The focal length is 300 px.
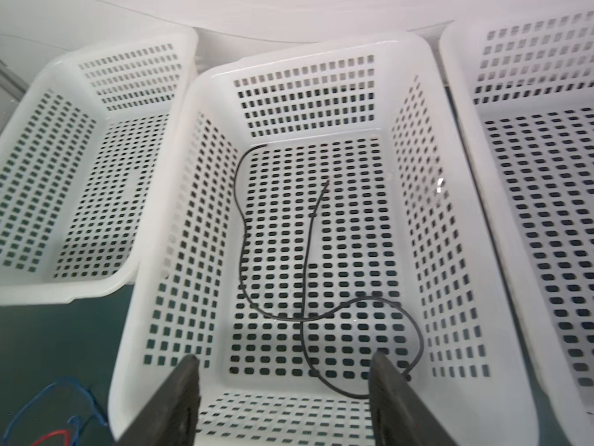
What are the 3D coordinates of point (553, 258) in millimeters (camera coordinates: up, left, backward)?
(-29, -230, -283)

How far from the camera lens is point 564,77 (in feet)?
1.061

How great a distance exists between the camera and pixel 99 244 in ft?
1.289

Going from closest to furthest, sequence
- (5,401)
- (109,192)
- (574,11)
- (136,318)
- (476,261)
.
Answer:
(476,261) < (136,318) < (574,11) < (5,401) < (109,192)

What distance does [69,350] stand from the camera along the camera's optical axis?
13.72 inches

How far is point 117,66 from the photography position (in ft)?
1.408

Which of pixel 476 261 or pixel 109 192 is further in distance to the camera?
pixel 109 192

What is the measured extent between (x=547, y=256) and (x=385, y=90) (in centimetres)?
21.8

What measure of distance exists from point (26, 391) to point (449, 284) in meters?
0.458

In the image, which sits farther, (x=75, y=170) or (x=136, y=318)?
(x=75, y=170)

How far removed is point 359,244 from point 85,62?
0.475 meters

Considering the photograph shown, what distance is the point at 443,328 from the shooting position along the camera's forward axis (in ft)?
0.796

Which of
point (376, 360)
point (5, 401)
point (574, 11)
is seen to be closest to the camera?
point (376, 360)

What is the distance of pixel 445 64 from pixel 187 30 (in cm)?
32.9

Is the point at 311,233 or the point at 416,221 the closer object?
the point at 416,221

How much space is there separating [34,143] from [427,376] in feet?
1.799

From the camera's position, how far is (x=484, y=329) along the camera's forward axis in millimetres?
193

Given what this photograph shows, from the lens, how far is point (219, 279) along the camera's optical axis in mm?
323

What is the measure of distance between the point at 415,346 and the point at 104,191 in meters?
0.446

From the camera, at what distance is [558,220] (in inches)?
11.61

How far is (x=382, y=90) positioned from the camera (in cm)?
34.0

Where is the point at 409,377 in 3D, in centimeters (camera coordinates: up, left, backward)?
(-12.4, -9.7, -27.4)

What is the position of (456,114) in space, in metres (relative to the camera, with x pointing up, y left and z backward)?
(0.087, -0.135, -0.255)
